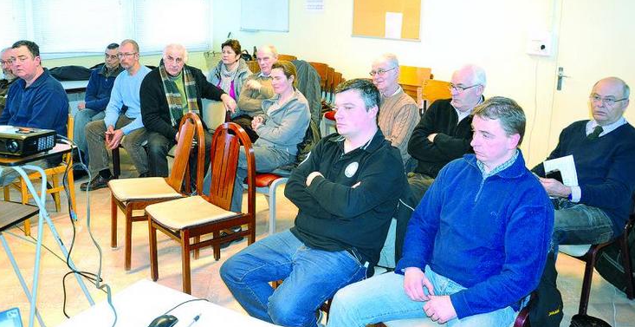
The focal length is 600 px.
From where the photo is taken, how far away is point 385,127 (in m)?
3.73

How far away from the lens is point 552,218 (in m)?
1.93

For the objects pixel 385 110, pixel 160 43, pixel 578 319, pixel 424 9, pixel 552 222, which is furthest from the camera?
pixel 160 43

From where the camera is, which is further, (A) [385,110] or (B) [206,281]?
(A) [385,110]

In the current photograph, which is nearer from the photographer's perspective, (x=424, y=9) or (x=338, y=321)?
(x=338, y=321)

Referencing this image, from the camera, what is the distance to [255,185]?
2.98 m

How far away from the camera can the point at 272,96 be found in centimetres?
456

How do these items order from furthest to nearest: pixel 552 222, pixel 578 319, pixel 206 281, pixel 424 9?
pixel 424 9 > pixel 206 281 > pixel 578 319 > pixel 552 222

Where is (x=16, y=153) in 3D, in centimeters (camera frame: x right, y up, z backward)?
(-109, 4, -217)

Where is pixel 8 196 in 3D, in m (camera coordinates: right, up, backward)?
(-2.13, -0.23, -4.12)

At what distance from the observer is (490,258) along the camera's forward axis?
199 cm

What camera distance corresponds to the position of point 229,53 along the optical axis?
5.04 m

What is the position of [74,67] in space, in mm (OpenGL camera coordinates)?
(-2329, 923, -5743)

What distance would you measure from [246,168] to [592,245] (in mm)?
1955

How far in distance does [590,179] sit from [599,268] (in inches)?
23.8

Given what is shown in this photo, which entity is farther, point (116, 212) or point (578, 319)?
point (116, 212)

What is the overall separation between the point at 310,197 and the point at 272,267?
312mm

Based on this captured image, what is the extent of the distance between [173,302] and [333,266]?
25.9 inches

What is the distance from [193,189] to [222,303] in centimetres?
132

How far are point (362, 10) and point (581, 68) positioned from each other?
7.06 ft

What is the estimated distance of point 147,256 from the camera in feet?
11.5

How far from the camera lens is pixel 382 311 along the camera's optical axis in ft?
6.65

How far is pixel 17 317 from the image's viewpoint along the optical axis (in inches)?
62.0
